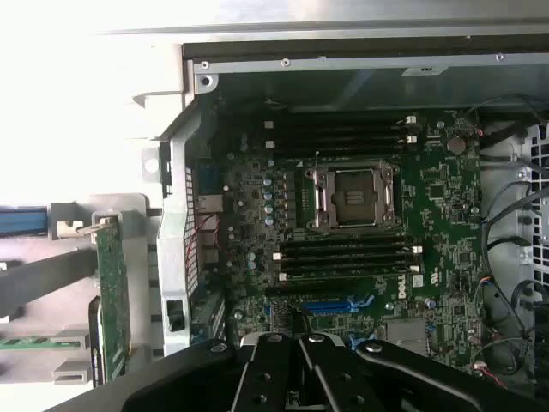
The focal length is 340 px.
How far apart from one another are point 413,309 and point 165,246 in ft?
0.937

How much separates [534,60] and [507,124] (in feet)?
0.616

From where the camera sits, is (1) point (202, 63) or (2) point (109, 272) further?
(2) point (109, 272)

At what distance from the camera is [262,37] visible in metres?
0.368

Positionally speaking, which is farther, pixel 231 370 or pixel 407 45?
pixel 407 45

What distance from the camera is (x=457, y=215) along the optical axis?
0.364m

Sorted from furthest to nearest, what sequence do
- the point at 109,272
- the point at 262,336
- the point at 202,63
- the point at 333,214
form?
the point at 333,214
the point at 109,272
the point at 202,63
the point at 262,336

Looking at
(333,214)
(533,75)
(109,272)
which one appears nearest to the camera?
(533,75)

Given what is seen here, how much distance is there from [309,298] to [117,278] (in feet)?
0.643

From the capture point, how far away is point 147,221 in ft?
1.223

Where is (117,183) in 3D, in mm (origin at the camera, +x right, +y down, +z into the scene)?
(-174, -30, 372)

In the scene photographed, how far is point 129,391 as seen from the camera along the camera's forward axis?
0.255ft

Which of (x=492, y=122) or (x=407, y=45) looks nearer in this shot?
(x=407, y=45)

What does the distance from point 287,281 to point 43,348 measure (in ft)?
0.866

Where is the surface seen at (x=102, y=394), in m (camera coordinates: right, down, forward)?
(-0.039, 0.042, 0.076)

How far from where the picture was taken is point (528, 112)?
36.6cm

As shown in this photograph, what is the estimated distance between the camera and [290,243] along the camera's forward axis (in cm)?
35.6

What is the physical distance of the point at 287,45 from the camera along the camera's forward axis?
207mm

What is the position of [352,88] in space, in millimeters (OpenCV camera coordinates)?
(66, -103, 286)

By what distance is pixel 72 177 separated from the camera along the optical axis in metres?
0.371

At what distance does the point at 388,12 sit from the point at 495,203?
245mm

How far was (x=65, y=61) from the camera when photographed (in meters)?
0.365

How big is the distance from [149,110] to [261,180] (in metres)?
0.164
